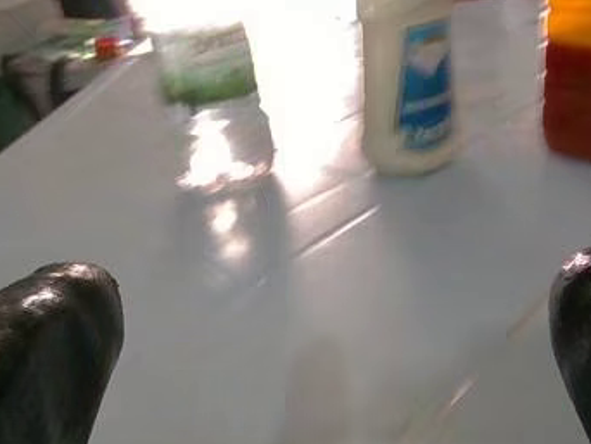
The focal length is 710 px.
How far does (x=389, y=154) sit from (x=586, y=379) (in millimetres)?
290

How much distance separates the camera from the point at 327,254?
0.321 m

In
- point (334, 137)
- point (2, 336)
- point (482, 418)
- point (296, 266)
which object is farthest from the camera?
point (334, 137)

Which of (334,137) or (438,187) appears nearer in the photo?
(438,187)

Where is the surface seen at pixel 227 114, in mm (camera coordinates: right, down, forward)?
(-38, -59, 390)

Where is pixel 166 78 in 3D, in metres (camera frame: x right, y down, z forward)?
(-0.069, -0.076, 0.377)

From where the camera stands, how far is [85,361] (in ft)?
0.287

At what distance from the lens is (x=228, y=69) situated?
1.255ft

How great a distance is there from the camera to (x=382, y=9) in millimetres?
346

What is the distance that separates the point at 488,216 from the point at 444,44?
0.095 m

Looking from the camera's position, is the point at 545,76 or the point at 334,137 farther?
the point at 334,137

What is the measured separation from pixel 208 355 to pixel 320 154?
0.693ft

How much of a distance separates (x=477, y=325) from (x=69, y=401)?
0.193 metres

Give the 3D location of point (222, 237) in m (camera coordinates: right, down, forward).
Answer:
(-0.037, 0.008, 0.355)

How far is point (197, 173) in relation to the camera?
401 millimetres

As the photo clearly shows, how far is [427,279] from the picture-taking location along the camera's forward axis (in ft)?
0.944

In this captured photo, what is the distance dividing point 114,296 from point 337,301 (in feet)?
0.616

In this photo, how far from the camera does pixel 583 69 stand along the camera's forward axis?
35.4cm

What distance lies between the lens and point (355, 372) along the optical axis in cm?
23.7

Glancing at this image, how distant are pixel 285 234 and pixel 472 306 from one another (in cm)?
11.3

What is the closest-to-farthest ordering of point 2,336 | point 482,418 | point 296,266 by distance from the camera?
point 2,336, point 482,418, point 296,266

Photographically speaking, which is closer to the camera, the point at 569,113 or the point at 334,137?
the point at 569,113

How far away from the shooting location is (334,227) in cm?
34.6
